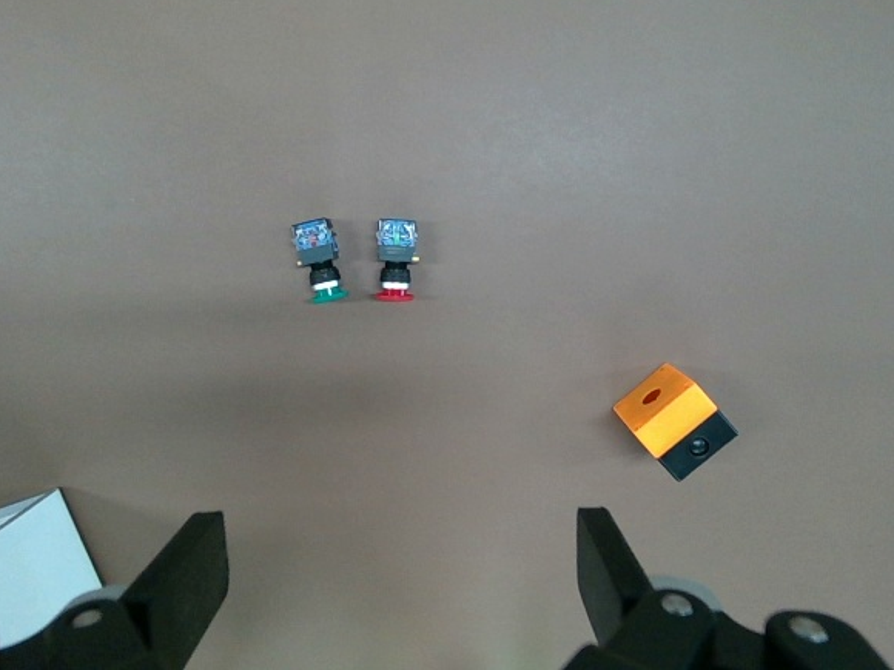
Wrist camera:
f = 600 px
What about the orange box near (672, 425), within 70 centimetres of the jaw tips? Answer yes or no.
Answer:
Yes
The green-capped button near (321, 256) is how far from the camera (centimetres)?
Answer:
56.5
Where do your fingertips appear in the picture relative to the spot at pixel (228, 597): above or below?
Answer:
Above
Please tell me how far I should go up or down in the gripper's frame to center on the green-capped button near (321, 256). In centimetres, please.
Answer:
up 5.7
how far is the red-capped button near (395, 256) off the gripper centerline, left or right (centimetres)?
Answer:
left 2.8
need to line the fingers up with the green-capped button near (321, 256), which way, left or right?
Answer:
left
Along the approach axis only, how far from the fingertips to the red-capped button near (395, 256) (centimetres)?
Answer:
40.7
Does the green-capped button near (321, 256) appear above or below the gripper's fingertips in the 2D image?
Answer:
Above
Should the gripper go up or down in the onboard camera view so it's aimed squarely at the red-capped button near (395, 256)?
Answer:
up
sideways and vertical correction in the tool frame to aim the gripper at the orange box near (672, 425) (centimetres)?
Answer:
right 22.2; down 9.3
